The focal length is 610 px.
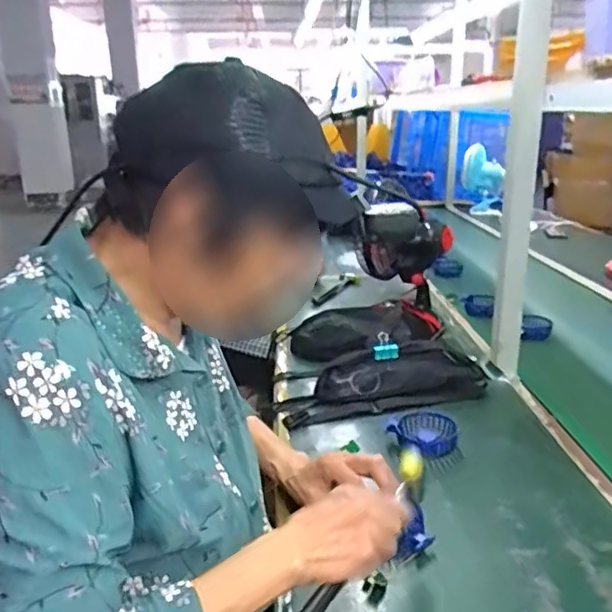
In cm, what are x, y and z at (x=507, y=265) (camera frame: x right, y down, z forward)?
(34.6, -7.0, 104.2)

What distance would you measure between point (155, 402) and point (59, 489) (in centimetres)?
13.1

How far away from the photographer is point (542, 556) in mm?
684

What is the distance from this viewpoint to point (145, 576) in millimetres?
556

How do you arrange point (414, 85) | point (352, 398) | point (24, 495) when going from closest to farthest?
point (24, 495), point (352, 398), point (414, 85)

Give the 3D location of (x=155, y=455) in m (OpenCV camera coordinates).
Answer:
(-0.133, 0.133, 0.538)

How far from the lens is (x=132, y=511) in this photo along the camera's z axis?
0.514 m

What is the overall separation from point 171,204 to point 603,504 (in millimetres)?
635

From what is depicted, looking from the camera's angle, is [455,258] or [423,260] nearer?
[423,260]

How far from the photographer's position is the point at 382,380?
1045 mm

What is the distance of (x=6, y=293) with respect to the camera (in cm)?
52.3

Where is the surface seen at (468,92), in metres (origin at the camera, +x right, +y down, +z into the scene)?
(0.686, -0.901, 2.563)

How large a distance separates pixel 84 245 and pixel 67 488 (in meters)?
0.215

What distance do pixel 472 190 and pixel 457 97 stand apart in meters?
0.421

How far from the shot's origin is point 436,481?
32.15 inches

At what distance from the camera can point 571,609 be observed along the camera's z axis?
0.609 metres

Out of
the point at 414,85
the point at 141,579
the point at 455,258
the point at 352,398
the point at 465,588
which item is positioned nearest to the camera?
the point at 141,579

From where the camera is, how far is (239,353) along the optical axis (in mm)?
1575

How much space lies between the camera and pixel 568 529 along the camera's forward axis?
0.719 m

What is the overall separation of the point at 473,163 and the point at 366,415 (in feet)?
6.647

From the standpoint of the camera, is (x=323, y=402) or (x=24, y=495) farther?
(x=323, y=402)

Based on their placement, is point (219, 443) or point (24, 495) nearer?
point (24, 495)

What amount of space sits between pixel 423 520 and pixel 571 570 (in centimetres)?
16.4
